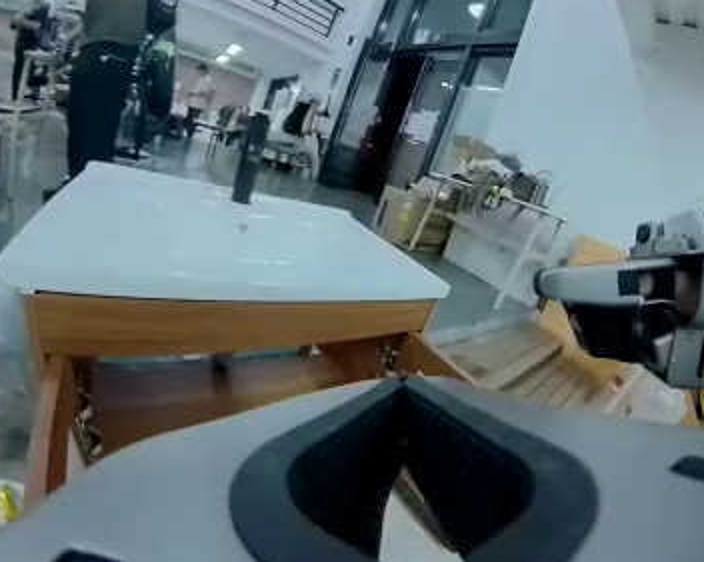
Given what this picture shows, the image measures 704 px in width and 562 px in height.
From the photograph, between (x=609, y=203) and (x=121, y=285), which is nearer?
(x=121, y=285)

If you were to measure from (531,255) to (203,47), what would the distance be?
19.769ft

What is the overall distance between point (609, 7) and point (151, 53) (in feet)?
11.938

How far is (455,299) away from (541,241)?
85.4 centimetres

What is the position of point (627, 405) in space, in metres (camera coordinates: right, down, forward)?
(1.471, 0.758, 1.250)

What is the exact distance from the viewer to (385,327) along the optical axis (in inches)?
19.75

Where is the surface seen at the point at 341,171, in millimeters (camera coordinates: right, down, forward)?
(-207, -1788, 4740)

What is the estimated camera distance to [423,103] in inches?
146.90

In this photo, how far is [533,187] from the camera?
68.64 inches

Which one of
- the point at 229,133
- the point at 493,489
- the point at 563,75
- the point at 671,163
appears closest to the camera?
the point at 493,489

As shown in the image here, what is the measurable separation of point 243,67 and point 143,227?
19.661 ft

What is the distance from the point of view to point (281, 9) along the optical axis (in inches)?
166.96

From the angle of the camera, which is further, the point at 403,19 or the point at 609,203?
the point at 403,19

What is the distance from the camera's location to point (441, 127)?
11.308ft

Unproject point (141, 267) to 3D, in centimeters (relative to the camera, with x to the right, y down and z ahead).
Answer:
(-22.8, -0.9, 30.2)

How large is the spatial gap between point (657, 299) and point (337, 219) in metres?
0.612

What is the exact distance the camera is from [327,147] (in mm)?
4691

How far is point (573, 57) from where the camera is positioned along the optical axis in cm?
186.5

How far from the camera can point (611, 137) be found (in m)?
1.732

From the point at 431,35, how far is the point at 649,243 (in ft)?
16.417

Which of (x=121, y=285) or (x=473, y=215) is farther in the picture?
(x=473, y=215)

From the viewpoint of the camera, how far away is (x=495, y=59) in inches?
112.58

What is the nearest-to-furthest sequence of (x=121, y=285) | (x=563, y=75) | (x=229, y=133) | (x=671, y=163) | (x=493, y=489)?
(x=493, y=489) < (x=121, y=285) < (x=671, y=163) < (x=563, y=75) < (x=229, y=133)
